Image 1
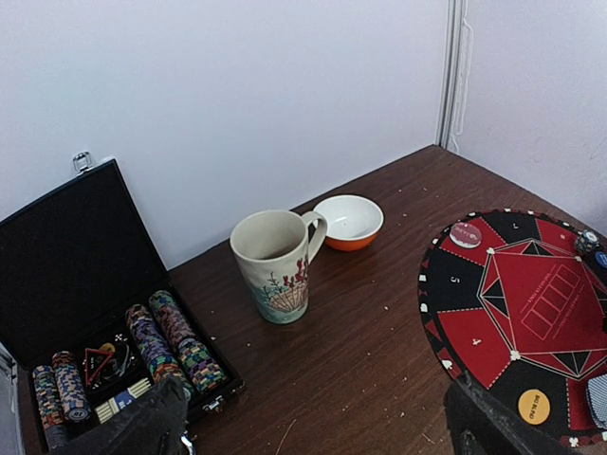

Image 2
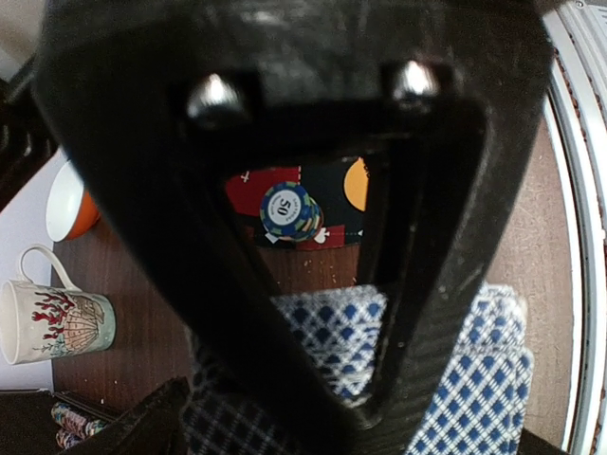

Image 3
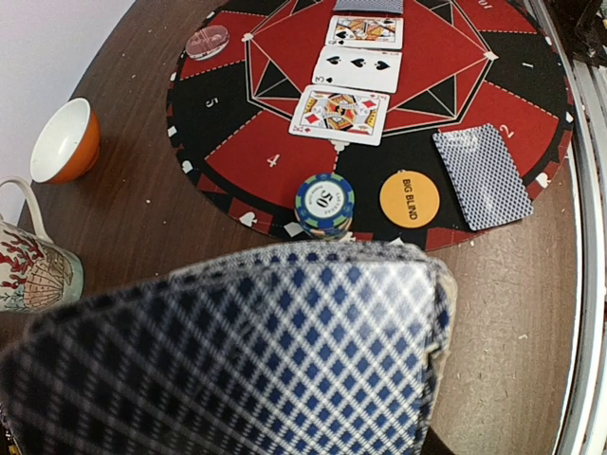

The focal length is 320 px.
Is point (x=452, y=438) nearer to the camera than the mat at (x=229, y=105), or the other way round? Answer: point (x=452, y=438)
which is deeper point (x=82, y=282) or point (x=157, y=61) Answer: point (x=157, y=61)
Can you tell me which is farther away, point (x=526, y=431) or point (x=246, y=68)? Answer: point (x=246, y=68)
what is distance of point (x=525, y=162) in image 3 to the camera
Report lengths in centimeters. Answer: approx. 23.6 centimetres
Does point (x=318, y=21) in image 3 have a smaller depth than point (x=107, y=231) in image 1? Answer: yes
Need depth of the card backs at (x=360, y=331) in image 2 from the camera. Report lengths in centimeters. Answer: approx. 5.3 centimetres
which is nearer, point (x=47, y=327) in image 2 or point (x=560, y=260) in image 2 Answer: point (x=560, y=260) in image 2
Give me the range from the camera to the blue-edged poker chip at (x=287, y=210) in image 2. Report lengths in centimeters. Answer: approx. 22.8 centimetres
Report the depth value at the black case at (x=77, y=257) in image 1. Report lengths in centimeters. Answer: approx. 36.5 centimetres
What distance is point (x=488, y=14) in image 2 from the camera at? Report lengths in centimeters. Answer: approx. 3.1 centimetres
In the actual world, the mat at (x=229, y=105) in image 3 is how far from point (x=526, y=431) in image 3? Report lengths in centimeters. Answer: approx. 41.0 centimetres
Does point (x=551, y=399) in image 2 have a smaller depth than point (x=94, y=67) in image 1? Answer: yes
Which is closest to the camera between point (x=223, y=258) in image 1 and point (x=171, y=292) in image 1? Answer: point (x=171, y=292) in image 1
